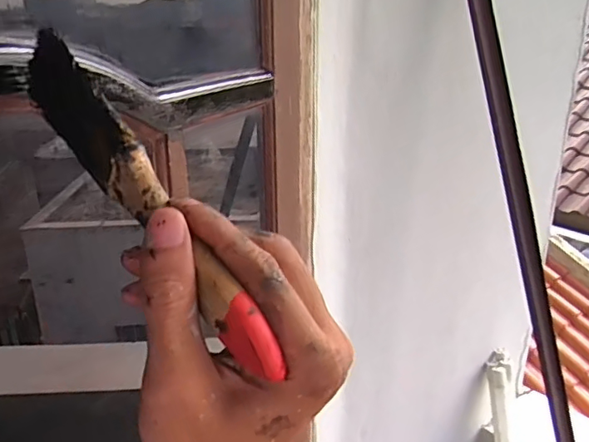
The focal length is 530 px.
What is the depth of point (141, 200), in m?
0.203
